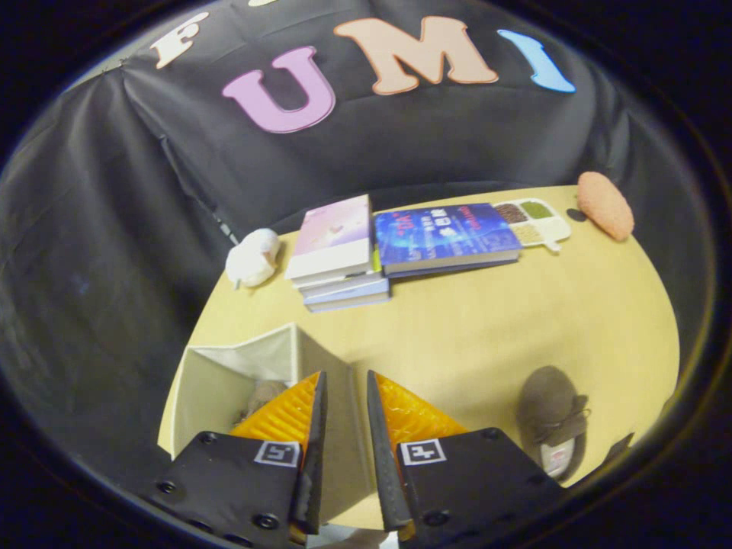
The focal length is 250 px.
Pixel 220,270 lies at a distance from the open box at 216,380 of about 64.3 centimetres.
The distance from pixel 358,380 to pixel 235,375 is 20.1 centimetres.
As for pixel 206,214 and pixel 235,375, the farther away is pixel 206,214.
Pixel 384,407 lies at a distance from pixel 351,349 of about 31.0 centimetres.
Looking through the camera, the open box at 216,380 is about 30.0 centimetres away.
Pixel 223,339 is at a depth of 51.6 centimetres.
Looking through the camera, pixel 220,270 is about 82.2 centimetres away.
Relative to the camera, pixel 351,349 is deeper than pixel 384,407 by 29.9 centimetres.
